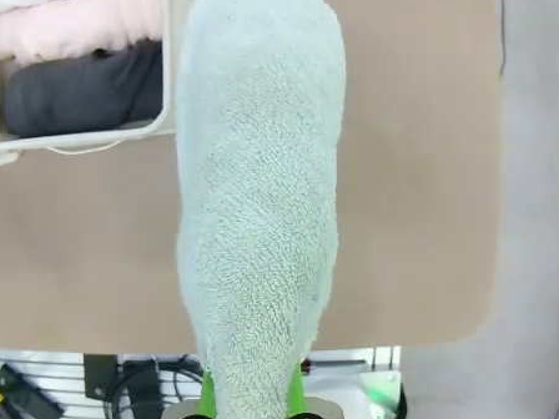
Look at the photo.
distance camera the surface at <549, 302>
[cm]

It's 152.0 cm away.

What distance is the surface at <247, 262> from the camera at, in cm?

12.1 cm from the camera.

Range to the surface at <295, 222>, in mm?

It's 126 mm away.

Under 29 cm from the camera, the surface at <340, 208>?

nope

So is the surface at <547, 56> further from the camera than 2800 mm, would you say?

nope

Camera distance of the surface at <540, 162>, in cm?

The depth is 142.4 cm.

